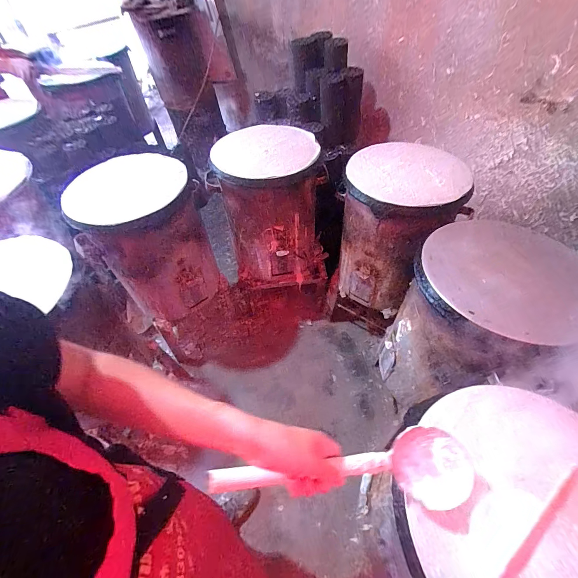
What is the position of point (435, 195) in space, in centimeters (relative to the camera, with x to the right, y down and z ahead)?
(42.3, -27.1, 88.9)

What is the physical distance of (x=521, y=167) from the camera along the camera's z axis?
1.227m

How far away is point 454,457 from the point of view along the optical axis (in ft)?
1.316

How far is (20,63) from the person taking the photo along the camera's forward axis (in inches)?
57.64

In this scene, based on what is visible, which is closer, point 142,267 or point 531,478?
point 531,478

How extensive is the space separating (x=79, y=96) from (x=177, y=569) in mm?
1974

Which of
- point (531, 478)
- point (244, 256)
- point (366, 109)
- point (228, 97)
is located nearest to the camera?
point (531, 478)

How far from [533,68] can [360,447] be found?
1.510 meters

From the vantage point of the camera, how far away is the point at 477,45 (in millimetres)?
1139

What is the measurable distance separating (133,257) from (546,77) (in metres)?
1.514

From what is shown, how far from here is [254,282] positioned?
134.0 centimetres

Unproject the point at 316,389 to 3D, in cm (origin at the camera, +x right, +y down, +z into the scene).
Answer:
(12.0, 44.1, 134.6)

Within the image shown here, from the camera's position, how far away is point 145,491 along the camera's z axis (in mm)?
365

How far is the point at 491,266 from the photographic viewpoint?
0.732 metres

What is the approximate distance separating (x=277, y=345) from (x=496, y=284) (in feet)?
3.431

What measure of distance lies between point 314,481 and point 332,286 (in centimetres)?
108.7

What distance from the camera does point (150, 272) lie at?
104.2 cm

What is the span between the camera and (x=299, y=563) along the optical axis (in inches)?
39.80

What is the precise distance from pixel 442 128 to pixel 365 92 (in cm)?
41.0

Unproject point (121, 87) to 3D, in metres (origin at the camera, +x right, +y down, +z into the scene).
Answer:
(-0.834, -1.005, 1.535)

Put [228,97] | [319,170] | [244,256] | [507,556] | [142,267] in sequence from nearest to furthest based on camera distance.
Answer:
[507,556] < [142,267] < [319,170] < [244,256] < [228,97]

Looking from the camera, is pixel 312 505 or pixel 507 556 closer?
pixel 507 556

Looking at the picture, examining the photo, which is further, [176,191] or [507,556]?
[176,191]
